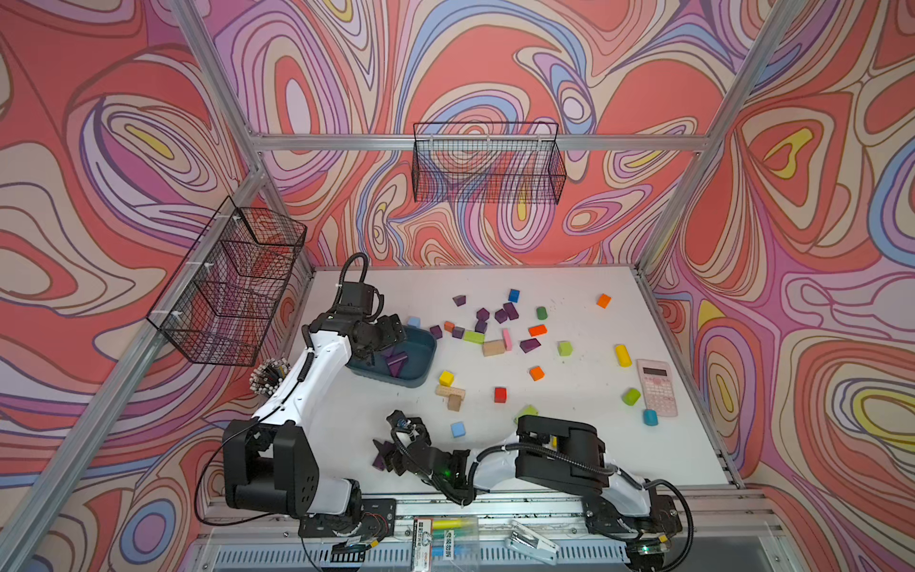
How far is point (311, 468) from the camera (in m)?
0.457
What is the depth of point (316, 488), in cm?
47.6
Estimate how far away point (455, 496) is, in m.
0.659
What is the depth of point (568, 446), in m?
0.532
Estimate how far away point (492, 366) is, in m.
0.990
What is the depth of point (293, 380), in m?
0.489
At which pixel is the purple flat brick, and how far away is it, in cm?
(527, 345), 101.8 cm
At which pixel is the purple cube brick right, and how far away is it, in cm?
(512, 312), 109.6 cm
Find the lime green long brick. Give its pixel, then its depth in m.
(475, 337), 1.043 m
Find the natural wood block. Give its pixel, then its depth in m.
(490, 348), 1.010 m
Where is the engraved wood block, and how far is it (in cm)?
(443, 391), 92.2 cm
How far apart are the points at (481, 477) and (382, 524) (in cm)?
28.4
